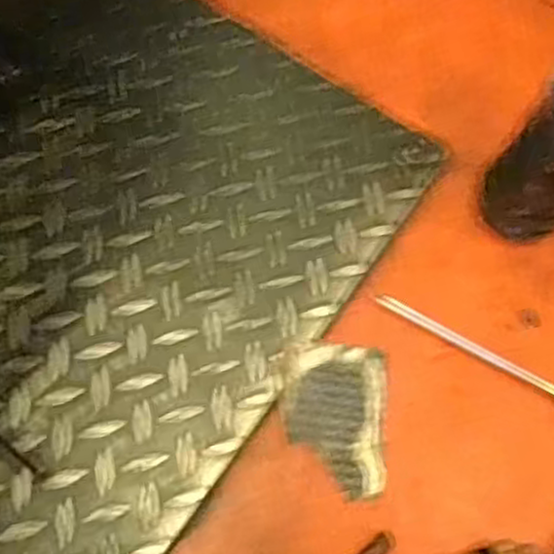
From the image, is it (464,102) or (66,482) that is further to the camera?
(464,102)

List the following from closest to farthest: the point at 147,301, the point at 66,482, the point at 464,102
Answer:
the point at 66,482, the point at 147,301, the point at 464,102

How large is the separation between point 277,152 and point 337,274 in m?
0.126

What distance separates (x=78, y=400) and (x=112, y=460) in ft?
0.176

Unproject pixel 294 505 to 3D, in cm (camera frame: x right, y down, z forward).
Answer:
(1.2, 17.1, 57.0)

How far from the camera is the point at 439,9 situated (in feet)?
2.467

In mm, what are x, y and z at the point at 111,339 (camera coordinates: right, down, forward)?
(-134, 50, 601)

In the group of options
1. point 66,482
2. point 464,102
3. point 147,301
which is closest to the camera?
point 66,482

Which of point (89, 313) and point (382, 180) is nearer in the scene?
point (89, 313)

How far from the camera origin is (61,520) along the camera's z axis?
0.548m

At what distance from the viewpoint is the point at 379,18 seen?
746 mm

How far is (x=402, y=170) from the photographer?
68.1cm

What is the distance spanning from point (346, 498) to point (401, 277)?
7.41 inches

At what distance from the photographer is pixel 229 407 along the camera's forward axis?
1.939 ft

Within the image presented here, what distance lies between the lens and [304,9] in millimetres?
747

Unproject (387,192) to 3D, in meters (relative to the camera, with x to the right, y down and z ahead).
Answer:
(0.098, -0.076, 0.672)

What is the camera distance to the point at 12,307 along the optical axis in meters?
0.602

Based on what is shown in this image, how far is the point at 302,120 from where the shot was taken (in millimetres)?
688

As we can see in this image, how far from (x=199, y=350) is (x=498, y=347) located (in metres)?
0.249

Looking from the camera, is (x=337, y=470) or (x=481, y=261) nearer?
(x=337, y=470)

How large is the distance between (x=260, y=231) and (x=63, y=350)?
0.192 m

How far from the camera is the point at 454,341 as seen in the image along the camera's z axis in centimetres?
62.6

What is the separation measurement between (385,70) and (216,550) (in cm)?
45.9
